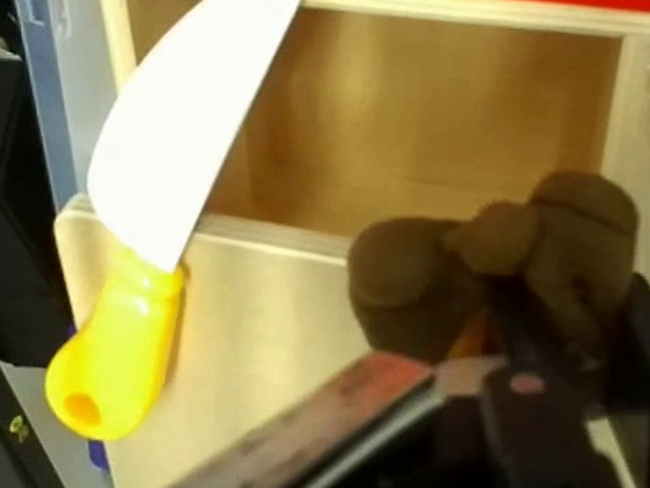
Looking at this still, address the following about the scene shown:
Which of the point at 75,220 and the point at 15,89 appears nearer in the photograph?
the point at 75,220

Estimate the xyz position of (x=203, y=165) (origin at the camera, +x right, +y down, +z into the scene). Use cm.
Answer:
(-2.5, -1.6, 20.8)

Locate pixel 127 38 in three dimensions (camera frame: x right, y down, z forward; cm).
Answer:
(-4.2, -4.4, 21.6)

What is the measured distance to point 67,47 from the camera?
35.3 cm

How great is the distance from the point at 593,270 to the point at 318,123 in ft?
0.589

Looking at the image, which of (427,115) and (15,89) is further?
(15,89)

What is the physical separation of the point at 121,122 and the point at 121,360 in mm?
61

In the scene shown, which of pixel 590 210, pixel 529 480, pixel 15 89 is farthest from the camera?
pixel 15 89

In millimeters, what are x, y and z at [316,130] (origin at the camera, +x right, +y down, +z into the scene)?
(-2, -37, 328)

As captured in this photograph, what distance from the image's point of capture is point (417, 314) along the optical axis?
0.564 ft

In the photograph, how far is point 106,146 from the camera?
0.216 meters

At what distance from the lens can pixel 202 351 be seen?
256 millimetres

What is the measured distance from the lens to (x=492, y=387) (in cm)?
12.0

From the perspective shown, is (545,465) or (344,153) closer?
(545,465)

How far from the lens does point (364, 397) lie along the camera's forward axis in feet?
0.402

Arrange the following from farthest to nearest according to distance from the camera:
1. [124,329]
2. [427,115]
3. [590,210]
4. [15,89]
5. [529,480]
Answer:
[15,89] → [427,115] → [124,329] → [590,210] → [529,480]

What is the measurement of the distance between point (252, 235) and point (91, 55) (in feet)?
0.503

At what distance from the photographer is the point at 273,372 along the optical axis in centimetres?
25.5

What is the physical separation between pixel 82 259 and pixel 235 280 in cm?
3.9

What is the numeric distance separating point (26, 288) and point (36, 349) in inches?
2.87

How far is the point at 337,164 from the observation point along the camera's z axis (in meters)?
0.332

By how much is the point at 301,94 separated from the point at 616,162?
0.138 m

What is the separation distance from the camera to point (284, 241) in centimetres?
22.7
